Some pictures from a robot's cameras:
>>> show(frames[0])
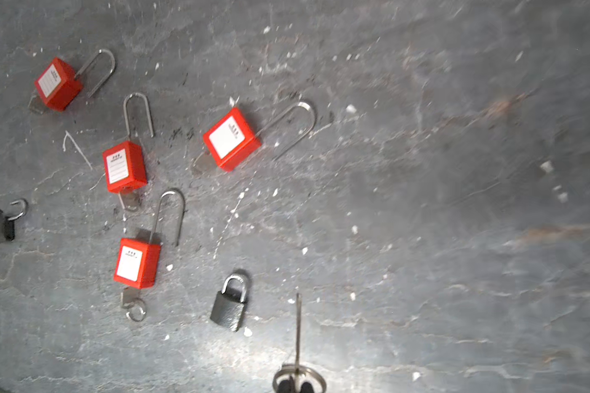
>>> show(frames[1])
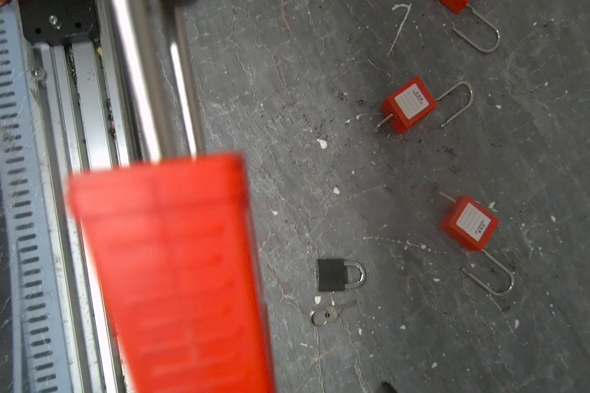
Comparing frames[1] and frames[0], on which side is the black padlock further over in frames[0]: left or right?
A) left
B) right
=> A
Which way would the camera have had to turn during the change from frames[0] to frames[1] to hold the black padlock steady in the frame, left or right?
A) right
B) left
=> A
